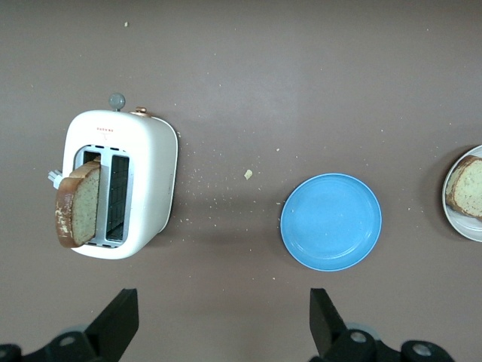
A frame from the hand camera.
Q: Is the toaster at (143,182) on the left or right of the gripper as seen in the photo?
A: left
Q: vertical gripper-frame offset to the toaster? (in inches) Number only. Use signs: + is up.
A: 1.7
Q: How far is the toaster beyond where the jaws currently end, along the gripper axis? (in inches) Number only.
A: 10.3
